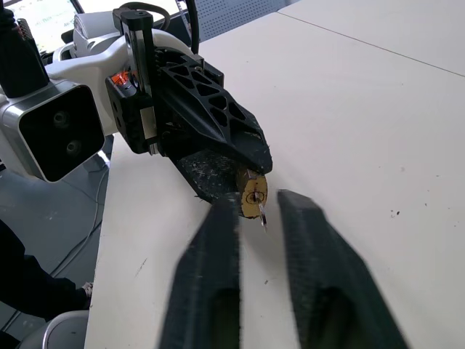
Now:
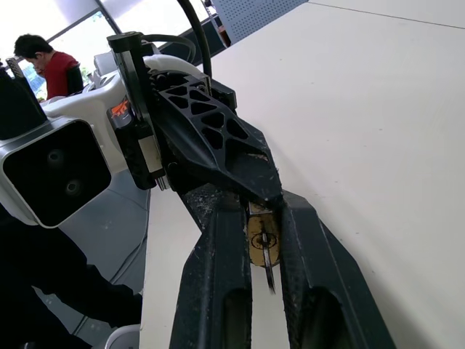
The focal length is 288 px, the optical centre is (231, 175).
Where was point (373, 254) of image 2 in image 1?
hidden
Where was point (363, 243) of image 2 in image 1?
hidden
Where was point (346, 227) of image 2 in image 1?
hidden
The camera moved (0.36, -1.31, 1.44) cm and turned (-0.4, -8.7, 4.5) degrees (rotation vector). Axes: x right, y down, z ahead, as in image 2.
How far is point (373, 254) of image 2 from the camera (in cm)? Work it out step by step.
In image 1: hidden, so can't triangulate
Estimated depth ≈ 16.4 cm
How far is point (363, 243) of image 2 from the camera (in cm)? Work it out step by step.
In image 1: hidden, so can't triangulate
Estimated depth ≈ 17.1 cm
